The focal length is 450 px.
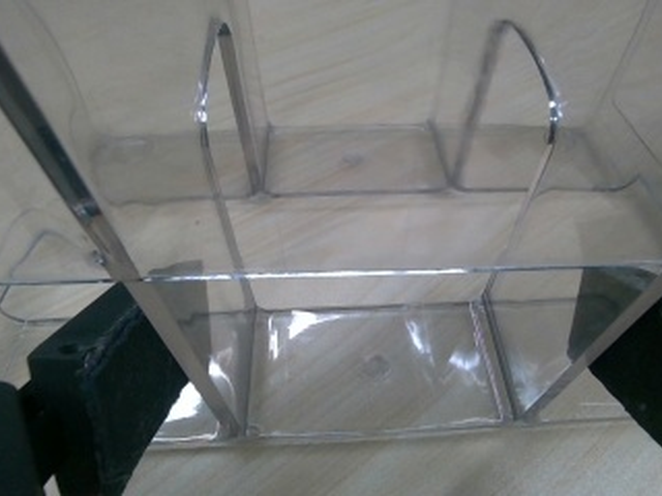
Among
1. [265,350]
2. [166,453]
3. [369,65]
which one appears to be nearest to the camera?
[166,453]

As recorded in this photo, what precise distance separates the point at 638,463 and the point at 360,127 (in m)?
0.175

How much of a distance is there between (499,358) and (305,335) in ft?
0.203

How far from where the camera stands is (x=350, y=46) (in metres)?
0.279

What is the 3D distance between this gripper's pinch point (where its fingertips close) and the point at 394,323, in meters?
0.039

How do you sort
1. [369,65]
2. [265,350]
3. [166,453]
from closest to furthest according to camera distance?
[166,453]
[265,350]
[369,65]

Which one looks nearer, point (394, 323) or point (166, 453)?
point (166, 453)

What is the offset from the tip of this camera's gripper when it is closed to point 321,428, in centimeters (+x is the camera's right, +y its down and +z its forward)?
(-1.7, 4.4, 1.5)

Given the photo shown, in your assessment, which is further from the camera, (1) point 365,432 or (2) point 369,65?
(2) point 369,65

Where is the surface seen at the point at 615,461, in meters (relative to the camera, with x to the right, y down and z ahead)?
(0.079, 0.059, 0.120)

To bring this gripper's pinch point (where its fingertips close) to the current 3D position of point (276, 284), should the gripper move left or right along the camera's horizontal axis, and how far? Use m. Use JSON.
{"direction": "left", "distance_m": 0.034}

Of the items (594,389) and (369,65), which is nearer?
(594,389)

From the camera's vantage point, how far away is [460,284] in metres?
0.163

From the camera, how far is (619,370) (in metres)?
0.088

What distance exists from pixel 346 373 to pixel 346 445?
0.020 meters

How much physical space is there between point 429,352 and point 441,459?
32 millimetres

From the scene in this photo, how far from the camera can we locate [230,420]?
0.352 ft

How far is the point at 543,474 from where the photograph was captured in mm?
119

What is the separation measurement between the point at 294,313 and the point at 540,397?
79 mm

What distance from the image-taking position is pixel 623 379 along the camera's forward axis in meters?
0.087

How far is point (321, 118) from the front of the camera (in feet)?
0.756

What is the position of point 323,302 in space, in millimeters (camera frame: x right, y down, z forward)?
(-2, 19, 157)

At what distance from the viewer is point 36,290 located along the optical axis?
16.7cm

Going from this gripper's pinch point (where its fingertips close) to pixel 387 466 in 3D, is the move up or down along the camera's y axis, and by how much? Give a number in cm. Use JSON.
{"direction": "down", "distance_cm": 5.2}

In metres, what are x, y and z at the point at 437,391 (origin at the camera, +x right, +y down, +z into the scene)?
(0.032, 0.043, 0.134)

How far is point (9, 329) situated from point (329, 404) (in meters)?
0.113

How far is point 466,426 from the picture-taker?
127 millimetres
